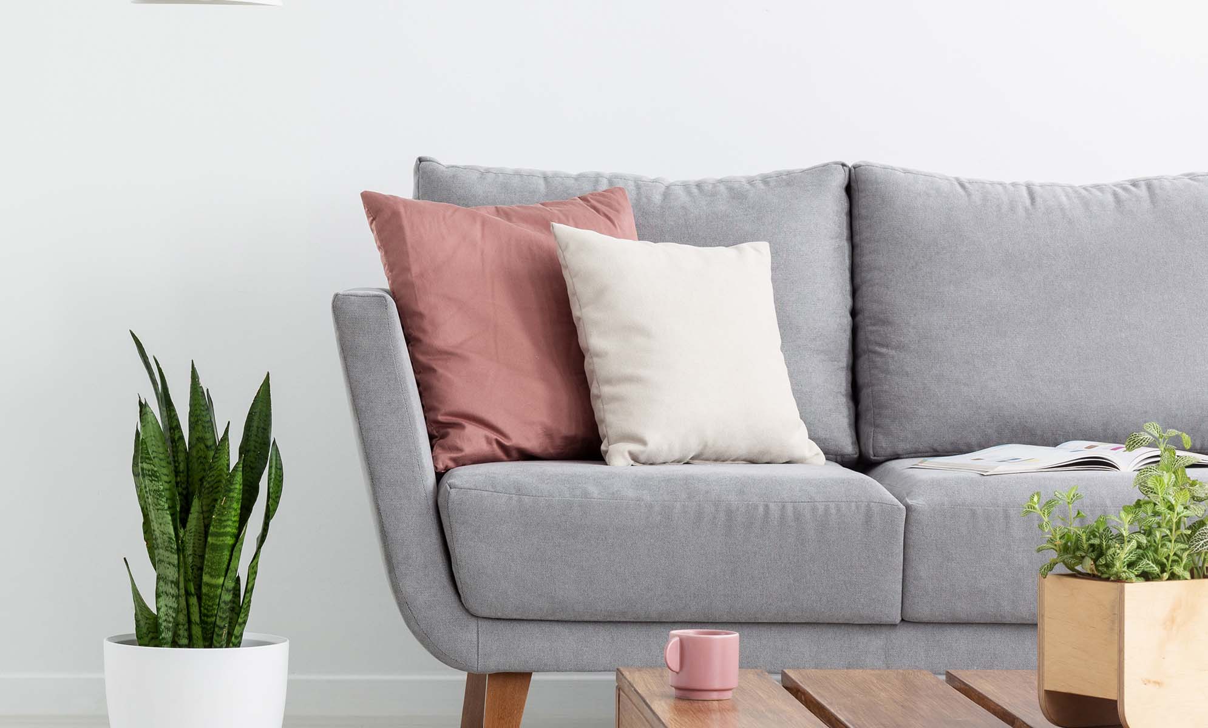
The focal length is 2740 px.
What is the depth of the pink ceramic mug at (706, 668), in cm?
376.6
